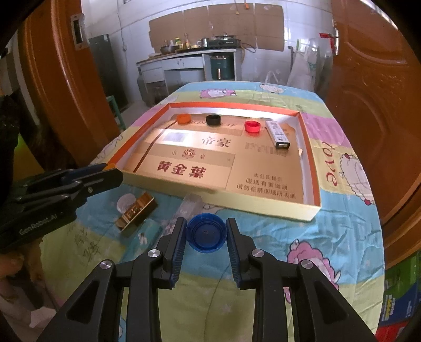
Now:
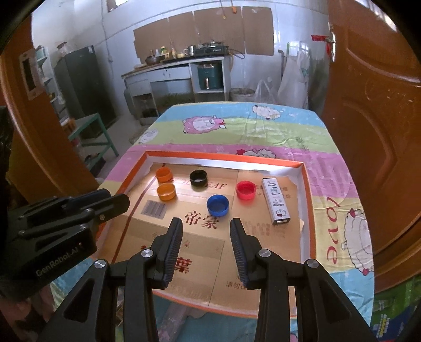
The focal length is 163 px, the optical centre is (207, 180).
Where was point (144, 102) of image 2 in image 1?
[156, 89]
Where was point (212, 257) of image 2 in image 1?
[224, 165]
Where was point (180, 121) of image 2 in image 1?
[196, 91]
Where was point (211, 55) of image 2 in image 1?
[224, 46]
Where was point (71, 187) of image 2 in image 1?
[98, 126]
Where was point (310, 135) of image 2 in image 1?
[309, 105]
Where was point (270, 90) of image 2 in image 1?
[279, 81]
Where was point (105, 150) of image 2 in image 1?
hidden
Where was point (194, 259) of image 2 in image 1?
[208, 167]
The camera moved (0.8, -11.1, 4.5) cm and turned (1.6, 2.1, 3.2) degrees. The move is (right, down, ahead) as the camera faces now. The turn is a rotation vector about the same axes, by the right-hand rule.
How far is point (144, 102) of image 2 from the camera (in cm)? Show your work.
Same point in image 1: (156, 89)
Lens distortion: too large to triangulate
Estimated depth ~ 175.6 cm
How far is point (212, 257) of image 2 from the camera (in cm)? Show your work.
Same point in image 1: (224, 165)
Lens distortion: too large to triangulate
Estimated depth ~ 18.5 cm
